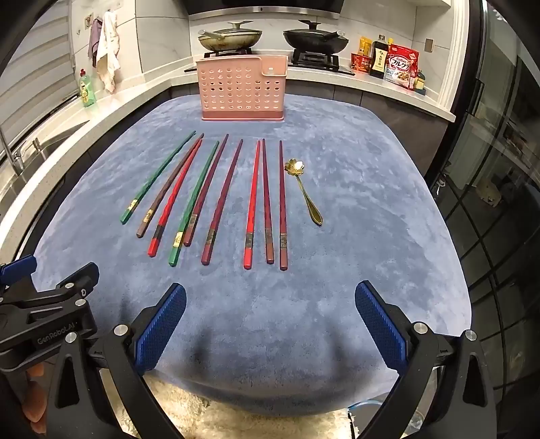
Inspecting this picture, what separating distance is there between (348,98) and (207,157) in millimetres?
705

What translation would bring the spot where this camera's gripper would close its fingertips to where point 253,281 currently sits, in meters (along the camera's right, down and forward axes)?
(-0.018, 0.014, 0.063)

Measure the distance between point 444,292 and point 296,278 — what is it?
0.630 ft

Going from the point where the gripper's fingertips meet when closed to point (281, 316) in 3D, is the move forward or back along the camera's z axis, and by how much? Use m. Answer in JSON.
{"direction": "forward", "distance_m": 0.042}

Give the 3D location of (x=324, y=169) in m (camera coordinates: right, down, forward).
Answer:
(0.080, -0.088, 0.304)

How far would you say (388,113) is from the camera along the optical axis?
2.346 ft

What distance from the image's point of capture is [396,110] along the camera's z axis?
2.276 feet

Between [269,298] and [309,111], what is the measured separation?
1.508 feet

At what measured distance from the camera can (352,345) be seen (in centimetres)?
15.4

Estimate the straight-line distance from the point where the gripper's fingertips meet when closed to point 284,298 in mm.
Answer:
61

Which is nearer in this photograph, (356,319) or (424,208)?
(356,319)

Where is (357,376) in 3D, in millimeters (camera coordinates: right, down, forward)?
(74, 129, 135)

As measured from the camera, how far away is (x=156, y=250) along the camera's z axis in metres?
0.204

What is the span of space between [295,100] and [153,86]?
0.523 metres

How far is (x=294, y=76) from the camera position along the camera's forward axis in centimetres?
64.2

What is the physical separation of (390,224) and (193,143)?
349mm

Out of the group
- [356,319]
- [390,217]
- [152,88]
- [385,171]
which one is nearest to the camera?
[356,319]

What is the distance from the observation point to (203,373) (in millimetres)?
135

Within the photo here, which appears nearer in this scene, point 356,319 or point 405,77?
point 356,319

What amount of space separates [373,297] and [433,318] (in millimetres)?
159

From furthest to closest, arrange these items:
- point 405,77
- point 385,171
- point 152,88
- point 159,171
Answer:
point 405,77
point 152,88
point 385,171
point 159,171

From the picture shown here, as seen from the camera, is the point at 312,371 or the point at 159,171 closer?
the point at 312,371

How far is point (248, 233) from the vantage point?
0.221 m

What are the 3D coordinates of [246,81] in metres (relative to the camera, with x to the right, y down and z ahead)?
(-0.050, -0.290, 0.344)

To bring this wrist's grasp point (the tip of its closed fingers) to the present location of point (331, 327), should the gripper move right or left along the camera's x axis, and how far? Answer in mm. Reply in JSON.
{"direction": "right", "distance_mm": 53}

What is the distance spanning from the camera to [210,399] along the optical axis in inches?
4.88

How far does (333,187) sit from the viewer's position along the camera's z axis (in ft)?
0.908
